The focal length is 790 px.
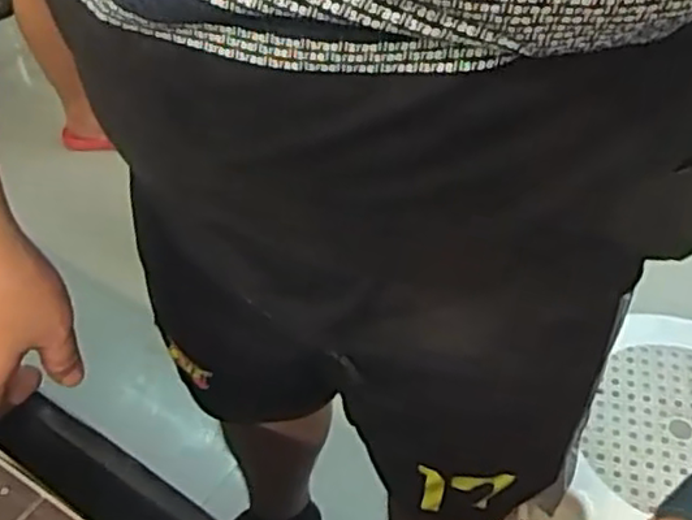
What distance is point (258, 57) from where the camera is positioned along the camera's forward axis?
0.278 m

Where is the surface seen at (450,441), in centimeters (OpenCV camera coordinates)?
(7.2, 12.7, 55.7)

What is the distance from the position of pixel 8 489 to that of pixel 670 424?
68.6 cm

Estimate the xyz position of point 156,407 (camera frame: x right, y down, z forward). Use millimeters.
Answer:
(-331, 257, 1362)

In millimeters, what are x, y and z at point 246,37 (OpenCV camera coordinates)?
(-35, -78, 276)

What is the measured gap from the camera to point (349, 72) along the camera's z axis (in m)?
0.274

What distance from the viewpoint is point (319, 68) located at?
0.274 meters

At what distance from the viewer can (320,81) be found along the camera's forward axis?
27.8 cm

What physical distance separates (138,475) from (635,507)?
1.731 ft

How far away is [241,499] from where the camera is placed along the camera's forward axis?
1298mm

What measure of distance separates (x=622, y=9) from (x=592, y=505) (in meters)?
0.687

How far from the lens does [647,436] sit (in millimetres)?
840

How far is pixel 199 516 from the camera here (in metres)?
0.457

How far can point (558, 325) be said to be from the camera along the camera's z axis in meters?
0.478

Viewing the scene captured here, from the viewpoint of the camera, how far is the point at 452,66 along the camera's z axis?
0.267 metres

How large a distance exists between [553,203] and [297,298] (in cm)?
18.2
